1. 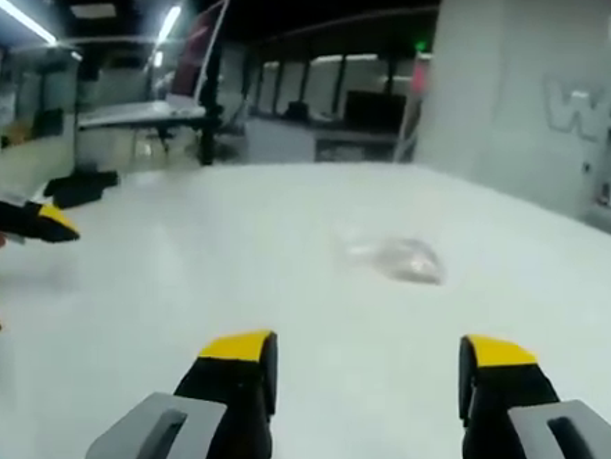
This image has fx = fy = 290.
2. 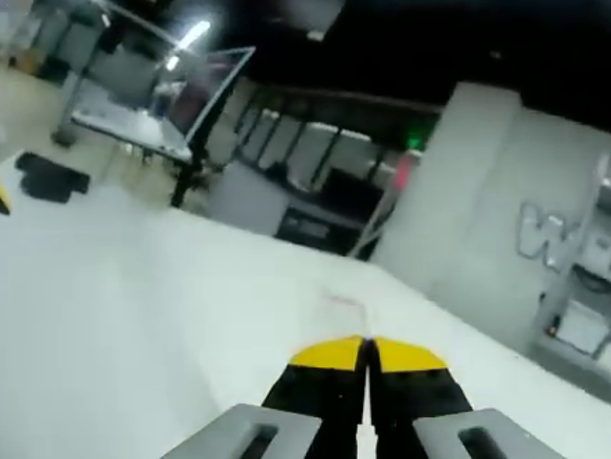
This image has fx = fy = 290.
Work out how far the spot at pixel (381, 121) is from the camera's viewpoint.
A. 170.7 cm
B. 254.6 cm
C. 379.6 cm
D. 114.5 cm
C. 379.6 cm
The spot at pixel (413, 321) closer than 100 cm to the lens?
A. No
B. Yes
B. Yes
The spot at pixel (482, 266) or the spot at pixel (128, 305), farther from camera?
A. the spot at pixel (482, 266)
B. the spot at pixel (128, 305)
A. the spot at pixel (482, 266)
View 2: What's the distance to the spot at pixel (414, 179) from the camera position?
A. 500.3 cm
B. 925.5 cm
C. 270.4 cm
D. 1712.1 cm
C. 270.4 cm
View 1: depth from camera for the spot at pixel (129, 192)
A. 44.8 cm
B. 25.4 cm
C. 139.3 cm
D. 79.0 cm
A. 44.8 cm
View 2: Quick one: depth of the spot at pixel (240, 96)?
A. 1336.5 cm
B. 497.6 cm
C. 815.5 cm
B. 497.6 cm
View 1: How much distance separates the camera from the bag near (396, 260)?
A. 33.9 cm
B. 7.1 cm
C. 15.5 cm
A. 33.9 cm
